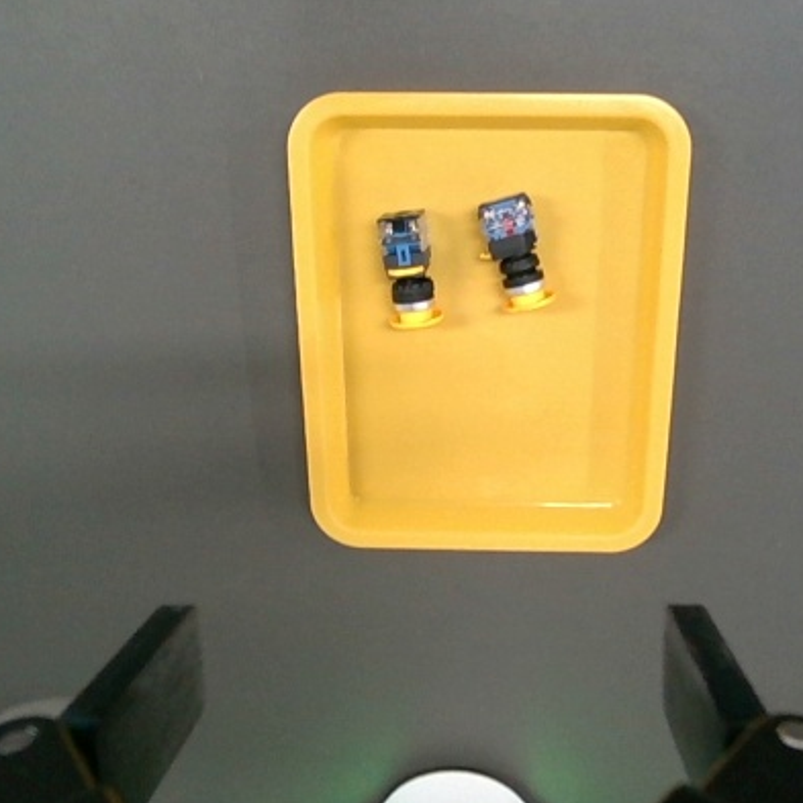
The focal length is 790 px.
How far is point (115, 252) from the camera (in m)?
0.578
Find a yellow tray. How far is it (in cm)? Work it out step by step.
Pixel: (493, 428)
Edge pixels: (489, 95), (489, 548)
Size in the image = 548 - 95 = 453 px
Real size ≈ 33.5 cm
Depth = focal length × real size / size in the image = 790 × 33.5 / 453 = 58.4 cm
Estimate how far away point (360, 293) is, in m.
0.579
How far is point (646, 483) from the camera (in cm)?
59.4
